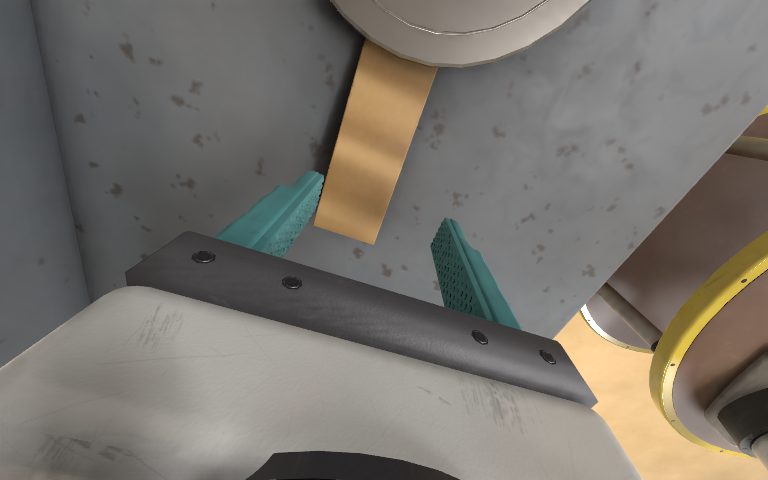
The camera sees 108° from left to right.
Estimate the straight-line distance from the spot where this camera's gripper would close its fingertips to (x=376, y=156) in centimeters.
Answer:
7.7

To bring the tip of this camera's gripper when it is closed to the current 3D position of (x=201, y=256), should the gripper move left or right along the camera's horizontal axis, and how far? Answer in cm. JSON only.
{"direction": "left", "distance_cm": 3.9}

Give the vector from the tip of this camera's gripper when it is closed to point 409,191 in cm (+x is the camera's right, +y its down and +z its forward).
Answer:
(2.8, -3.1, 9.9)

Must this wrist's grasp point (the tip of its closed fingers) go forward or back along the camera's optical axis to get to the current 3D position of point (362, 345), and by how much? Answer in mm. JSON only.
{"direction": "back", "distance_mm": 126}

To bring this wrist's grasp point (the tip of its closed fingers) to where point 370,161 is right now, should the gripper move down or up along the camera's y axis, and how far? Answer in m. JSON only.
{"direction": "up", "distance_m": 0.050}

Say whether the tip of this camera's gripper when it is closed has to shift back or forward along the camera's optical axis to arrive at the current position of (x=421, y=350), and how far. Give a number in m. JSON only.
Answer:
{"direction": "back", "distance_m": 0.122}

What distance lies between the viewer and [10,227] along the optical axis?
10.08 inches

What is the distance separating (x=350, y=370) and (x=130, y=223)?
384 mm

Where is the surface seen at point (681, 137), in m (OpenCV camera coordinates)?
(0.268, -0.092, 0.251)

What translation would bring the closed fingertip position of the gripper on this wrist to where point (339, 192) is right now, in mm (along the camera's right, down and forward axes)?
(-37, -24, 65)

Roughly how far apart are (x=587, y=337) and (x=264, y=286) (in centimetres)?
199.4

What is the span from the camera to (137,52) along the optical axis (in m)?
0.236

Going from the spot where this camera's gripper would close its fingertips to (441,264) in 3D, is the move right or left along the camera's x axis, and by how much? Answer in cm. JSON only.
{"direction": "right", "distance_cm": 3.6}

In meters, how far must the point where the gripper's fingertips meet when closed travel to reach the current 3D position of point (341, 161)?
0.082

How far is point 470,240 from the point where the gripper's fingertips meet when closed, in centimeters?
15.8

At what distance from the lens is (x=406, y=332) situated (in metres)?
0.066

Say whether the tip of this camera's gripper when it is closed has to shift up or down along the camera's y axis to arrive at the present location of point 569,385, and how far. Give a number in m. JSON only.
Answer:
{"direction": "down", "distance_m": 0.055}

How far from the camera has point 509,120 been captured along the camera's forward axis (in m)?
0.250

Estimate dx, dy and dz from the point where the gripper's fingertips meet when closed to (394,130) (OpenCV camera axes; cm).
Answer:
(1.1, -7.3, 4.8)

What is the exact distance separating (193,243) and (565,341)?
6.450ft
